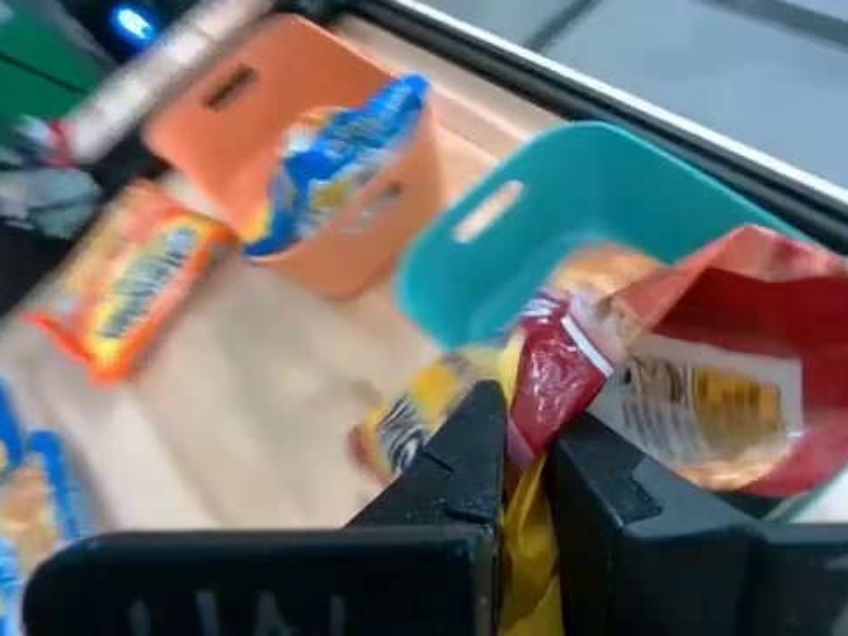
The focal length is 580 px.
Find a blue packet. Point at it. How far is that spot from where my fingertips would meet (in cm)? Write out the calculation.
Where the fingertips would meet: pixel (529, 412), depth ≈ 10.9 cm
Blue packet: pixel (343, 151), depth ≈ 31.3 cm
Ahead = object depth − fingertip depth = 31.3 − 10.9 = 20.4 cm
Right of the fingertips ≈ -8.1 cm
Down from the fingertips ≈ -10.7 cm
Straight-line distance = √(ahead² + right² + down²) = √(20.4² + (-8.1)² + (-10.7)²) = 24.4 cm
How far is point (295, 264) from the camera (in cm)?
33.2
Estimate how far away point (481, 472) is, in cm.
6.9
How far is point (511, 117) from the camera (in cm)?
42.8
